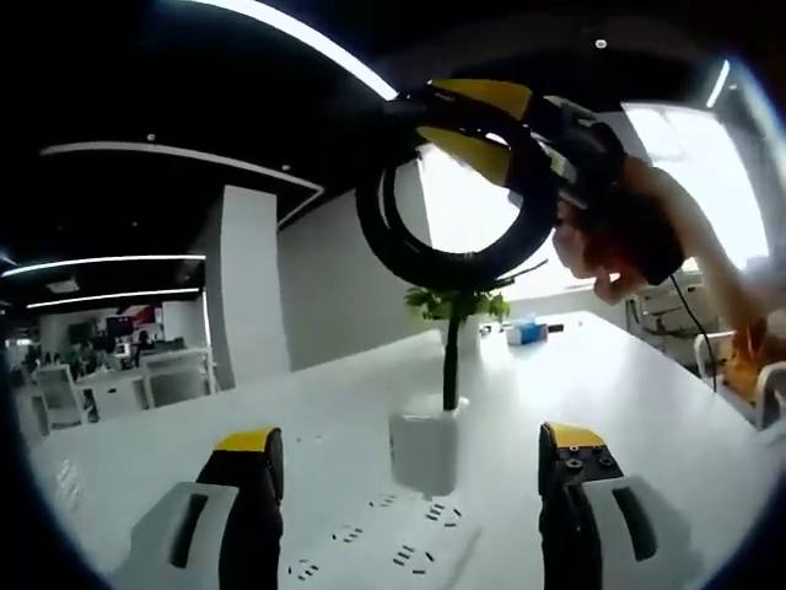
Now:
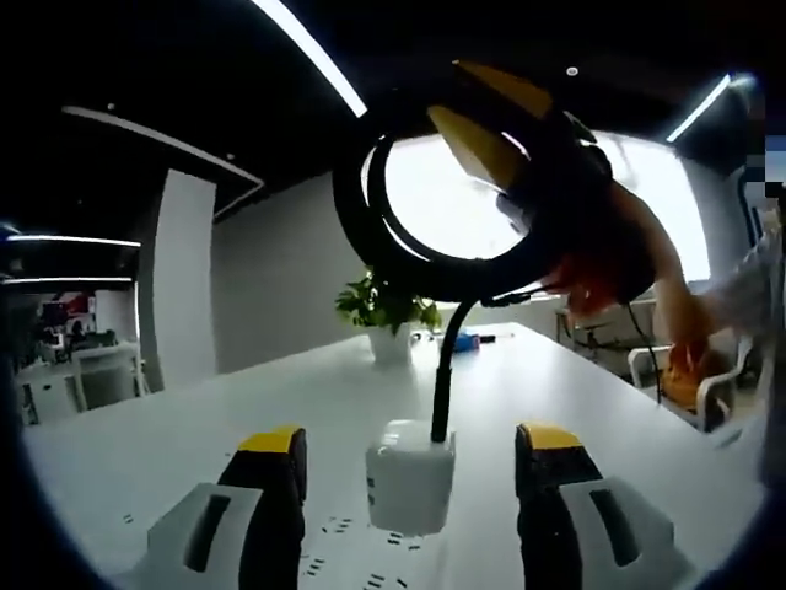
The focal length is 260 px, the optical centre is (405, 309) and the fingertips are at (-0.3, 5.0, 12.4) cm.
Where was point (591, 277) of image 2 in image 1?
[613, 258]
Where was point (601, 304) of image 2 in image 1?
[632, 285]
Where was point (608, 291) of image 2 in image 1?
[637, 272]
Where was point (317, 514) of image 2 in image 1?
[365, 490]
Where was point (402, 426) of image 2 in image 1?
[422, 398]
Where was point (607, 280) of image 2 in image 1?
[630, 260]
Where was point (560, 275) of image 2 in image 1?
[583, 259]
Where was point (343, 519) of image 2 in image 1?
[388, 495]
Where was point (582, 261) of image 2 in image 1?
[600, 242]
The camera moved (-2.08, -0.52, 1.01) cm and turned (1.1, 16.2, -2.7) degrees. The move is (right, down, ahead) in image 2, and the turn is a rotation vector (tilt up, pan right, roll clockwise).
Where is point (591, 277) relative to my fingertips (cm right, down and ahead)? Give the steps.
Same point in image 1: (613, 258)
Lens distortion: too large to triangulate
Estimated depth ≈ 13.7 cm
Right of the camera ≈ 12.1 cm
Down from the camera ≈ -2.1 cm
Offset = (right, down, depth) − fingertips = (12.1, -2.1, 13.7) − (-0.3, 5.0, 12.4) = (12.4, -7.1, 1.3) cm
Between the fingers? no
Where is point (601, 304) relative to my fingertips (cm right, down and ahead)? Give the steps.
Same point in image 1: (632, 285)
Lens distortion: too large to triangulate
Estimated depth ≈ 14.0 cm
Right of the camera ≈ 13.3 cm
Down from the camera ≈ -0.4 cm
Offset = (right, down, depth) − fingertips = (13.3, -0.4, 14.0) − (-0.3, 5.0, 12.4) = (13.6, -5.4, 1.6) cm
Between the fingers? no
